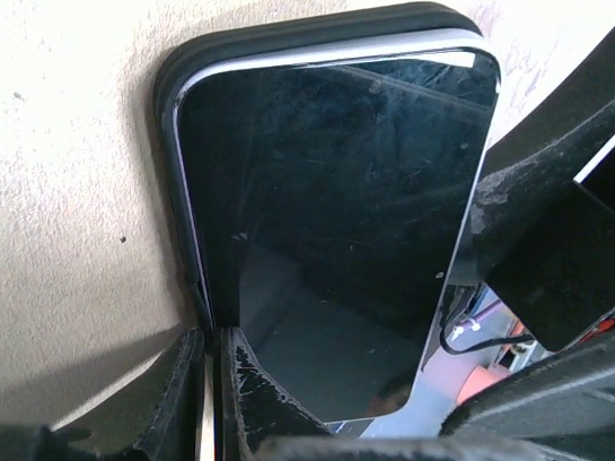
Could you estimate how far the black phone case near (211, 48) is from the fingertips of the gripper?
83 millimeters, roughly.
